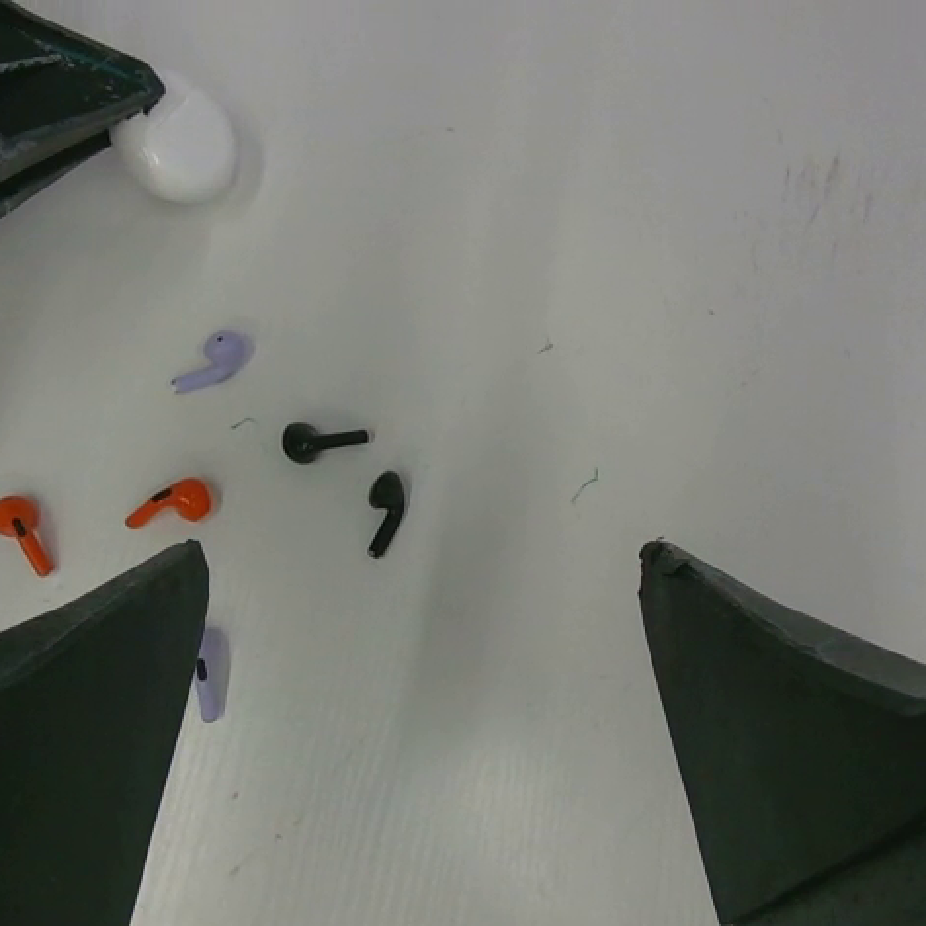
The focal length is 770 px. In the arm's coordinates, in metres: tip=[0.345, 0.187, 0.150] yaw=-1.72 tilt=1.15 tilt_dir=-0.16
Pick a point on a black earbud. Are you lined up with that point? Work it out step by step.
Black earbud: pixel (389, 489)
Spot straight below the gripper: (418, 611)
Error right in the picture ~ -0.011 m
Error up in the picture ~ 0.044 m
Picture right, in the arm's axes = (cos(yaw), sin(yaw)) = (cos(-1.72), sin(-1.72)) = (-0.149, -0.989)
Picture up, in the arm's axes = (-sin(yaw), cos(yaw)) = (0.989, -0.149)
Move = error right * picture right + error up * picture up = -0.011 * (-0.149, -0.989) + 0.044 * (0.989, -0.149) = (0.045, 0.004) m
Goal = tip + move = (0.345, 0.187) + (0.045, 0.004) = (0.390, 0.191) m
Length of the move = sqrt(0.045**2 + 0.004**2) = 0.045 m
Lined up (within 0.02 m)? 0.045 >= 0.02, so no
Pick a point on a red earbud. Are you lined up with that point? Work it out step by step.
Red earbud: pixel (186, 497)
Spot straight below the gripper: (418, 611)
Error right in the picture ~ -0.085 m
Error up in the picture ~ 0.041 m
Picture right, in the arm's axes = (cos(yaw), sin(yaw)) = (cos(-1.72), sin(-1.72)) = (-0.149, -0.989)
Picture up, in the arm's axes = (-sin(yaw), cos(yaw)) = (0.989, -0.149)
Move = error right * picture right + error up * picture up = -0.085 * (-0.149, -0.989) + 0.041 * (0.989, -0.149) = (0.053, 0.078) m
Goal = tip + move = (0.345, 0.187) + (0.053, 0.078) = (0.398, 0.265) m
Length of the move = sqrt(0.053**2 + 0.078**2) = 0.094 m
Lined up (within 0.02 m)? 0.094 >= 0.02, so no
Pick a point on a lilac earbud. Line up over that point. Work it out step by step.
Lilac earbud: pixel (229, 350)
Spot straight below the gripper: (418, 611)
Error right in the picture ~ -0.072 m
Error up in the picture ~ 0.098 m
Picture right, in the arm's axes = (cos(yaw), sin(yaw)) = (cos(-1.72), sin(-1.72)) = (-0.149, -0.989)
Picture up, in the arm's axes = (-sin(yaw), cos(yaw)) = (0.989, -0.149)
Move = error right * picture right + error up * picture up = -0.072 * (-0.149, -0.989) + 0.098 * (0.989, -0.149) = (0.108, 0.057) m
Goal = tip + move = (0.345, 0.187) + (0.108, 0.057) = (0.453, 0.244) m
Length of the move = sqrt(0.108**2 + 0.057**2) = 0.122 m
Already lined up (within 0.02 m)? 0.122 >= 0.02, so no
